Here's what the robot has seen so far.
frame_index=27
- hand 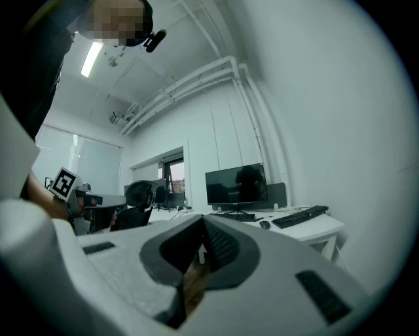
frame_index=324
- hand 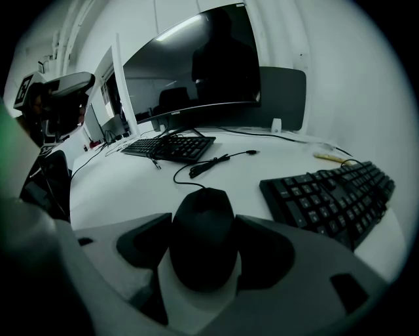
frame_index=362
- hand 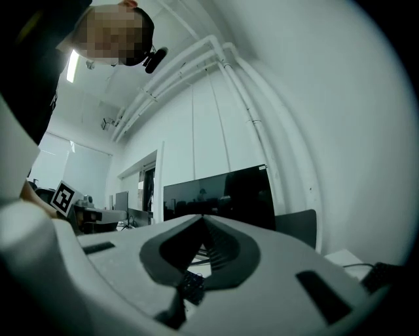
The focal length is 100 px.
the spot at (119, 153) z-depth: 7.5 feet.
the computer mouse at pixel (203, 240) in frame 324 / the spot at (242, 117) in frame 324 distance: 1.5 feet.
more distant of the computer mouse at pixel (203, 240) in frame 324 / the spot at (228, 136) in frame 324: The spot at (228, 136) in frame 324.
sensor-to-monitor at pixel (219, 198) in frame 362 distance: 1.3 feet.
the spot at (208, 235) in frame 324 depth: 0.3 feet.
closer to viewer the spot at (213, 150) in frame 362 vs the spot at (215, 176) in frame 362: The spot at (215, 176) in frame 362.
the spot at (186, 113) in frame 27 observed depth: 5.7 feet.
